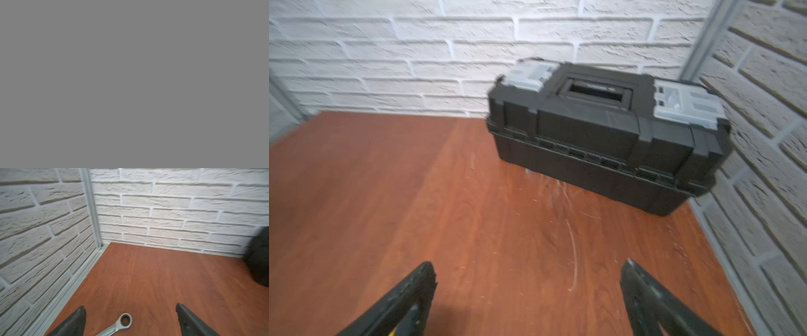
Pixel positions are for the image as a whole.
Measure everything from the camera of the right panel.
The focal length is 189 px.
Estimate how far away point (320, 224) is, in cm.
38.3
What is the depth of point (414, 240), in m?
0.356
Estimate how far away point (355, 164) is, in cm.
48.8
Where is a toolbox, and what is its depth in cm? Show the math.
Pixel: (603, 136)
Opposite edges: (494, 83), (721, 164)
Apparent span = sqrt((721 - 494)^2 + (164 - 83)^2) = 241 px
True span: about 38.9 cm
Depth = focal length * true span / apparent span = 189 * 38.9 / 241 = 30.5 cm
